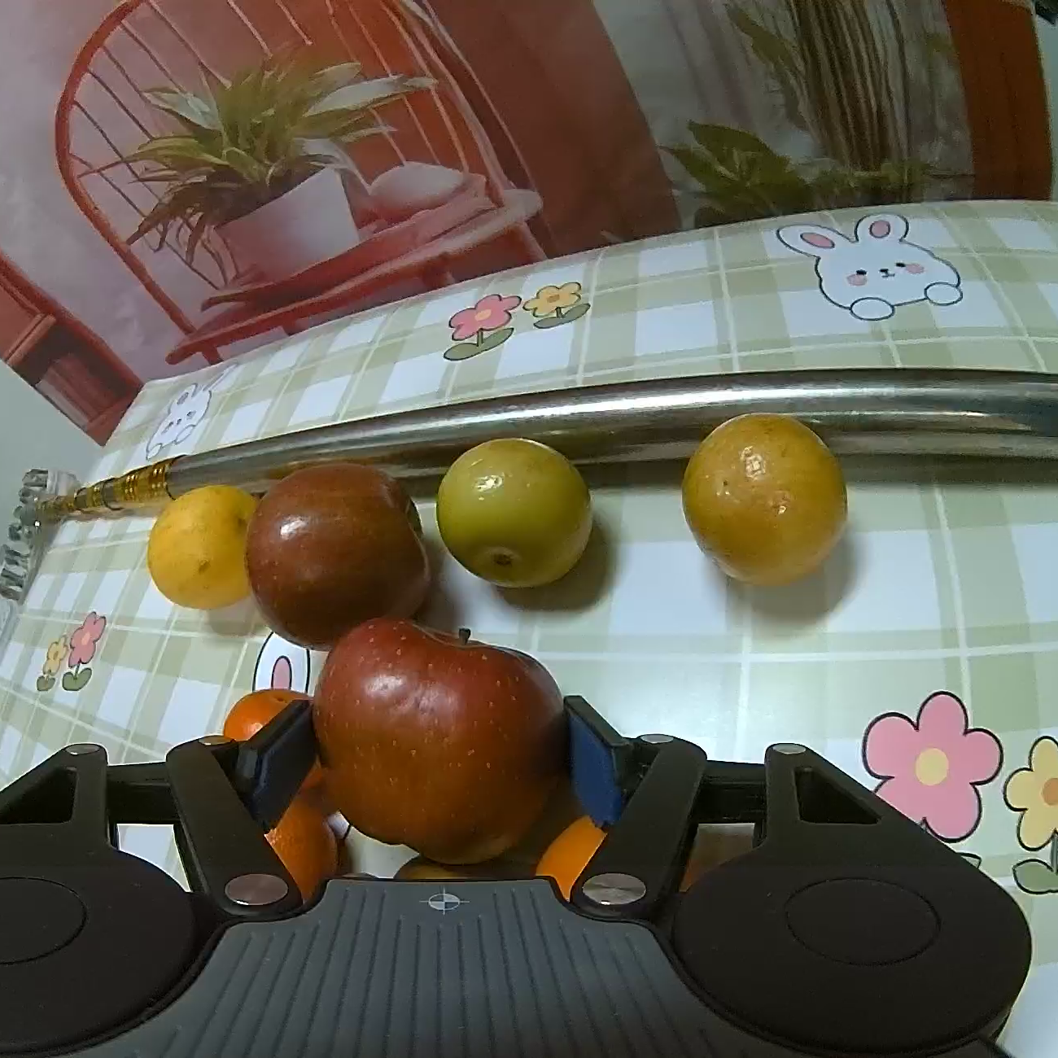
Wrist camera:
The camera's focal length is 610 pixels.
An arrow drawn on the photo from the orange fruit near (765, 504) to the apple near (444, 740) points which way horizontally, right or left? left
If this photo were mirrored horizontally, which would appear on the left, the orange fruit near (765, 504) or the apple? the orange fruit
